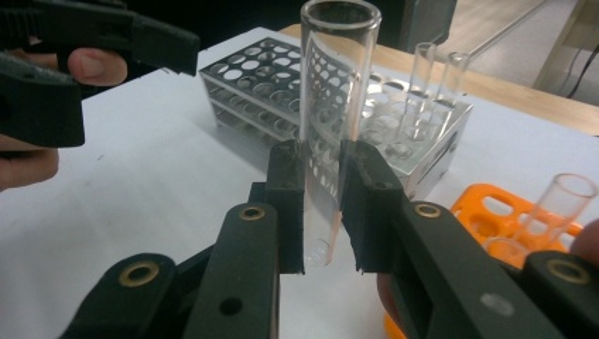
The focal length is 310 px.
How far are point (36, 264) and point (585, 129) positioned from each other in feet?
1.87

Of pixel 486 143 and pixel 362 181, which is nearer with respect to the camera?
pixel 362 181

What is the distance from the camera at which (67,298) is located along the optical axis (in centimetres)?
22.7

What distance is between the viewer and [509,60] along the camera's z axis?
1.78 metres

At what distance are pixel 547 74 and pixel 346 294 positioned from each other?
5.032 feet

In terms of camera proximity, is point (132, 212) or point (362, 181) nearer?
point (362, 181)

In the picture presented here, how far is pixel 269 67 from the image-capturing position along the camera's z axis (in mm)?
312

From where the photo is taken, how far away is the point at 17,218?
11.23 inches

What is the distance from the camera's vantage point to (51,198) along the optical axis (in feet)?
0.99

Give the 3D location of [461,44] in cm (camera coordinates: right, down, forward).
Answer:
(103.3, -79.5, 194.2)

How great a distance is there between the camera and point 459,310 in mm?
46

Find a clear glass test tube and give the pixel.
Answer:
(332, 92)

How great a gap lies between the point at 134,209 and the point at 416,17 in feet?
5.16

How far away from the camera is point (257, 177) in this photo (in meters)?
0.31

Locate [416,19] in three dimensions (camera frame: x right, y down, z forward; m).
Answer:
(0.562, -0.722, 1.466)

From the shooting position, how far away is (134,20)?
164mm

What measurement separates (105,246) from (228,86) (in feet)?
0.58

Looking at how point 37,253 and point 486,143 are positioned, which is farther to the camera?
point 486,143
